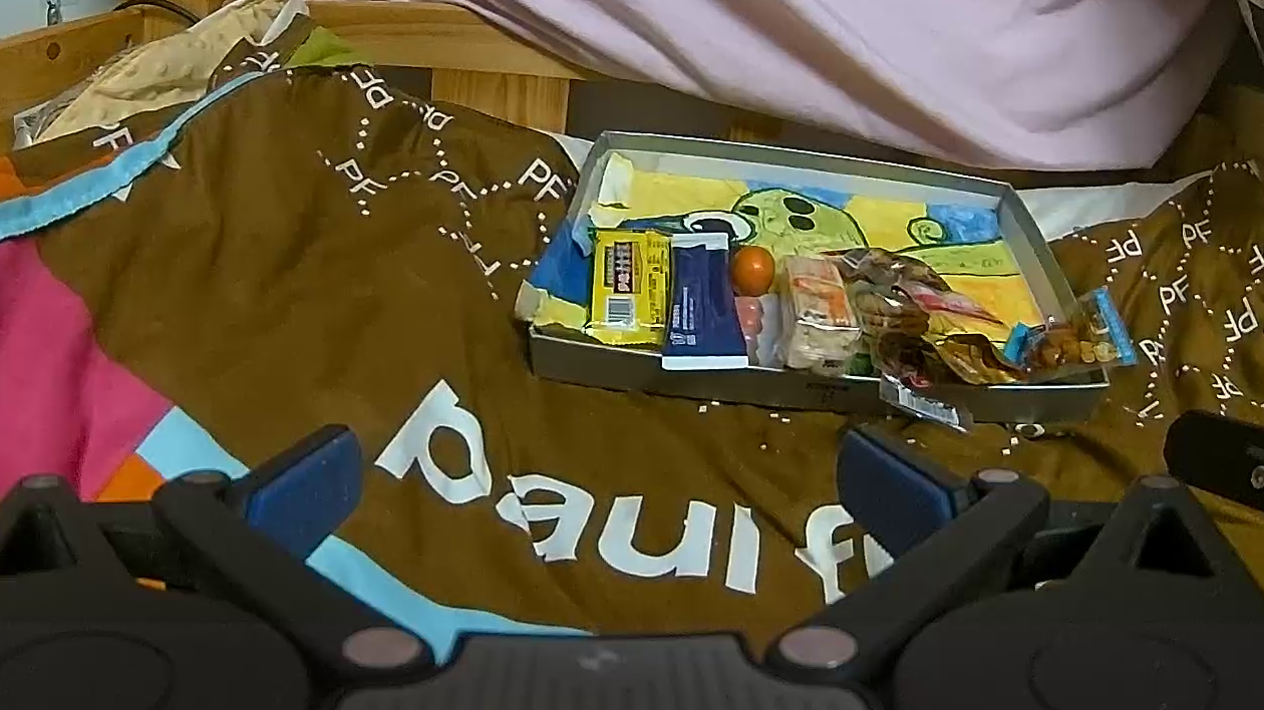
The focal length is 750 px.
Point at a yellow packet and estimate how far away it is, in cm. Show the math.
Location: (631, 259)
Edges: (592, 285), (668, 290)
Size in pixels = sqrt((668 - 592)**2 + (290 - 285)**2) = 76 px
Physical size ~ 4.8 cm
Depth = focal length * physical size / size in pixels = 750 * 4.8 / 76 = 47.4 cm
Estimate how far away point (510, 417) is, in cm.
36.4
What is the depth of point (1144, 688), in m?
0.04
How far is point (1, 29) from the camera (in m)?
0.63
